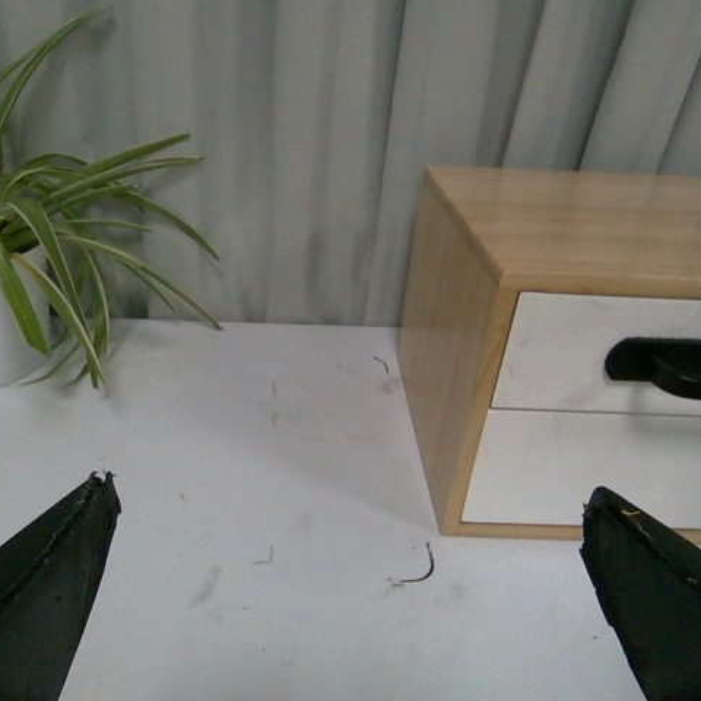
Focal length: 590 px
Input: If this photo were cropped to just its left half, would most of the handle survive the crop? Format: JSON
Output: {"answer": "no"}
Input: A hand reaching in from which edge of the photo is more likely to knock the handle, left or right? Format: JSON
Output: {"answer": "right"}
